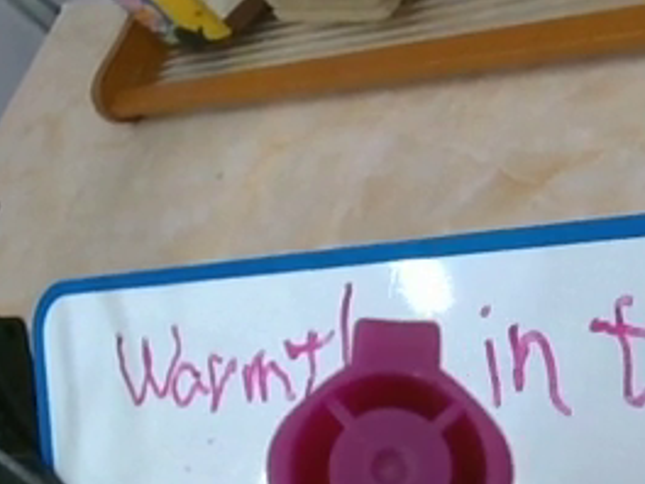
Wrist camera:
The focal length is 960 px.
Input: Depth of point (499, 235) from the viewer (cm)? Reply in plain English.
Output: By my estimate, point (499, 235) is 26.3 cm from the camera.
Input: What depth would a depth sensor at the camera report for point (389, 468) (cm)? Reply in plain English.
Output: Along the camera's viewing axis, point (389, 468) is 6.6 cm out.
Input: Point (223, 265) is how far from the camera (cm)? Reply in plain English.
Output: The distance between the lens and point (223, 265) is 32.4 cm.
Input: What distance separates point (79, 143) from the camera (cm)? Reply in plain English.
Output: From where the picture was taken, point (79, 143) is about 77.2 cm away.
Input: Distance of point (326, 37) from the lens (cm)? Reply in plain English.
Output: The depth at point (326, 37) is 61.6 cm.
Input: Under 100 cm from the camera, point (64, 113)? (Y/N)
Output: Y
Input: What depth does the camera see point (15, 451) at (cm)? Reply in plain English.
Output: The range from the camera to point (15, 451) is 37.4 cm.
